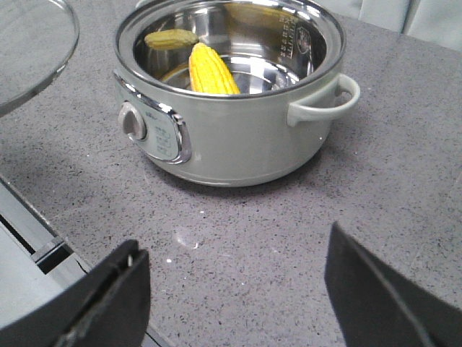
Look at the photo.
<question>Moving the round knob located at [131, 119] away from the photo's centre by pulling: which side is the puller on, right or left?
A. right
B. left</question>
<answer>B. left</answer>
<question>To shrink the gap between the lid located at [39, 29] and the corn located at [170, 39], which way in the picture should the lid located at [39, 29] be slid, right or left?
A. right
B. left</question>
<answer>A. right</answer>
<question>Pulling the round knob located at [131, 119] toward the side edge of the photo it's farthest from: left or right?
A. left
B. right</question>
<answer>B. right</answer>
